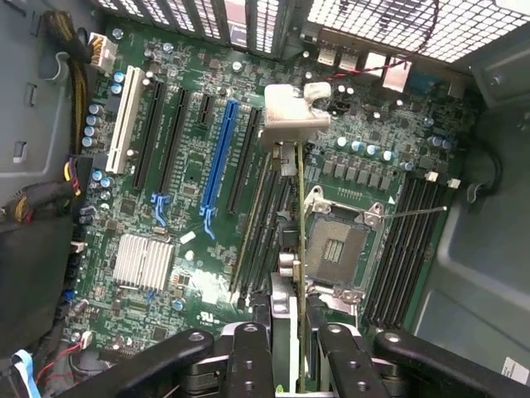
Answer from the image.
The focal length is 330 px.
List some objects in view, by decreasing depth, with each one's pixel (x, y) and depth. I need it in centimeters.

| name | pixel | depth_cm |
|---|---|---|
| black cable bundle | [84, 373] | 28.8 |
| black memory slot | [409, 239] | 28.8 |
| green computer motherboard | [359, 162] | 28.0 |
| silver heatsink | [142, 262] | 27.7 |
| black memory slot | [243, 165] | 26.9 |
| blue expansion slot | [207, 210] | 26.7 |
| black memory slot | [171, 153] | 26.7 |
| black memory slot | [205, 114] | 26.4 |
| black memory slot | [156, 106] | 26.3 |
| white PCI slot | [132, 89] | 25.5 |
| black cable bundle | [493, 188] | 24.9 |
| gray metal computer case | [474, 305] | 23.5 |
| black cable bundle | [59, 26] | 19.9 |

